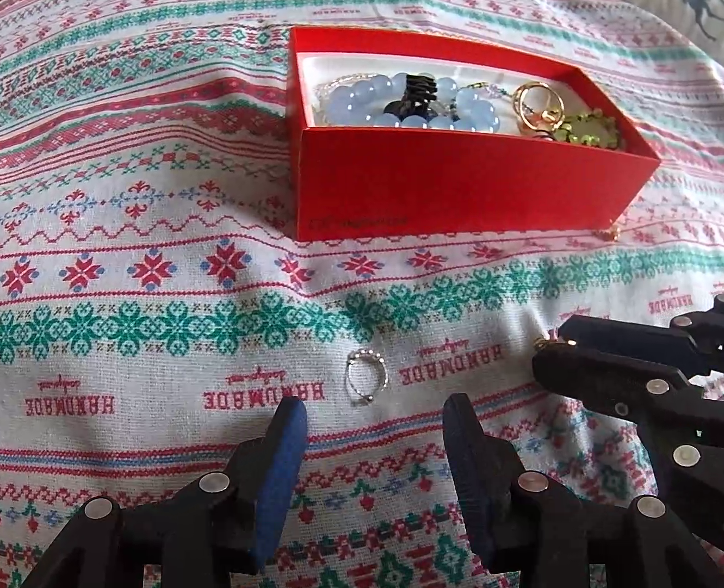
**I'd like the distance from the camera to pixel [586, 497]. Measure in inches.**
about 4.6 in

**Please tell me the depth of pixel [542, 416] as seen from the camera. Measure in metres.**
about 0.136 m

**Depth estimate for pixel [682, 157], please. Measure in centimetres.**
about 27.7 cm

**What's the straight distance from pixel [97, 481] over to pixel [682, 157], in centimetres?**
about 47.6 cm

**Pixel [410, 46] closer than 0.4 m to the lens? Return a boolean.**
true

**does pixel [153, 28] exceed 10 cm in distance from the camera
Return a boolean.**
true

